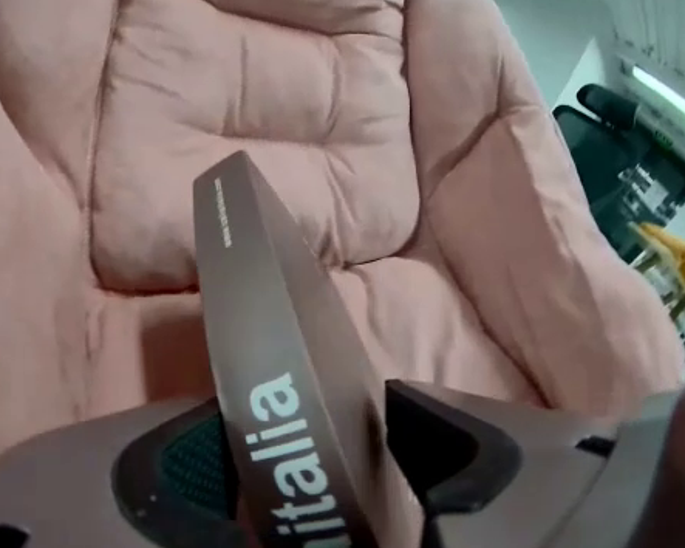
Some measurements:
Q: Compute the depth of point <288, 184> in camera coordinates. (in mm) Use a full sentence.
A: In camera coordinates, point <288, 184> has a depth of 215 mm.
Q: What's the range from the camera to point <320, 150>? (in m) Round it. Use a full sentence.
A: The camera sees point <320, 150> at a depth of 0.24 m.
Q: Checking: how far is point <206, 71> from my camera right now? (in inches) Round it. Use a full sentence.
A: Relative to the camera, point <206, 71> sits at a depth of 6 in.
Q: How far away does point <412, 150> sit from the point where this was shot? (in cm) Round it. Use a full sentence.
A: Point <412, 150> has a depth from the camera of 28 cm.
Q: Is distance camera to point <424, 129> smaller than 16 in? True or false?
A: True.
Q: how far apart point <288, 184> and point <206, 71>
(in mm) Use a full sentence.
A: The Euclidean distance from point <288, 184> to point <206, 71> measures 131 mm.
